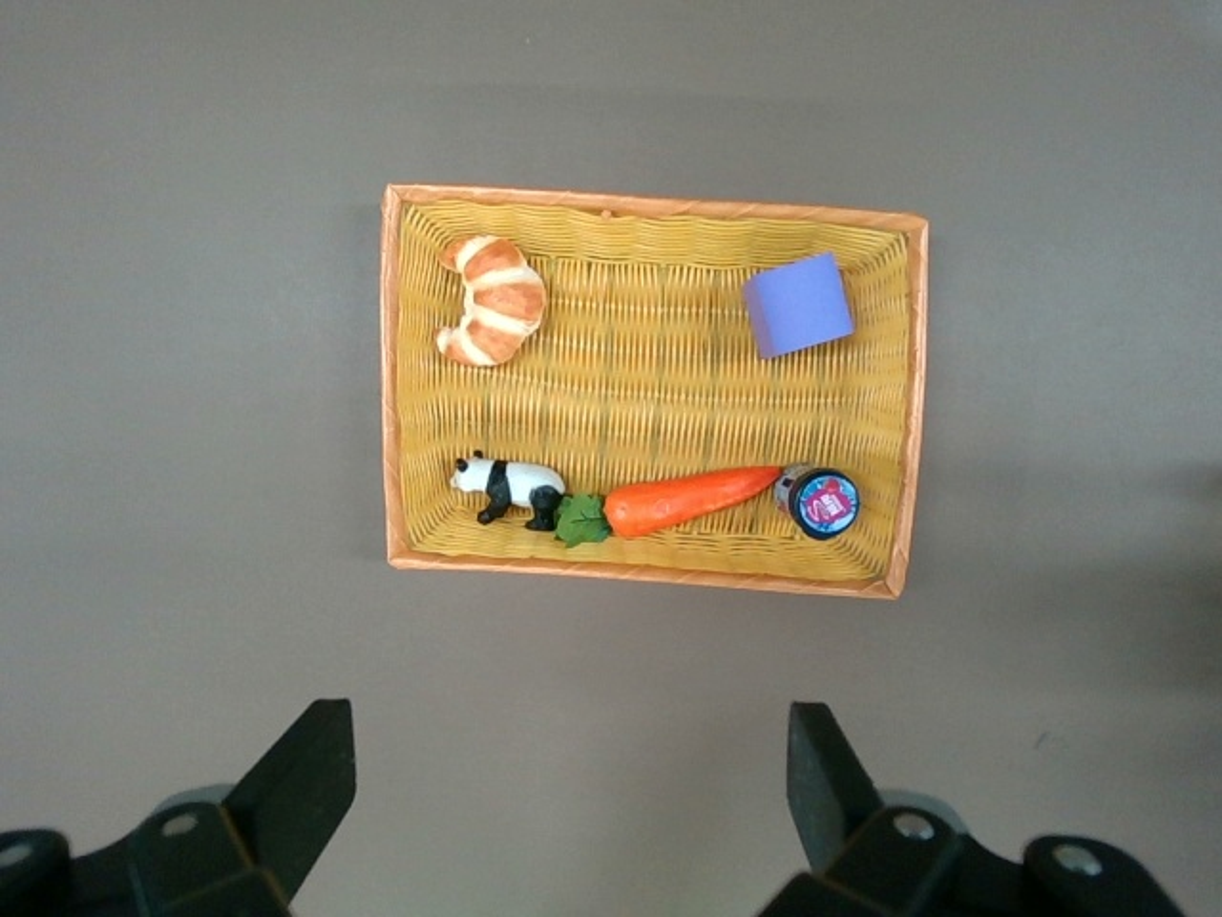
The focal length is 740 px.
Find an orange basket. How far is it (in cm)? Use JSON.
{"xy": [907, 402], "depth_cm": 54.3}
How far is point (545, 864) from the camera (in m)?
0.66
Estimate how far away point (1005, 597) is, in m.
0.62
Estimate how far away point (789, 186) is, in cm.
59.0
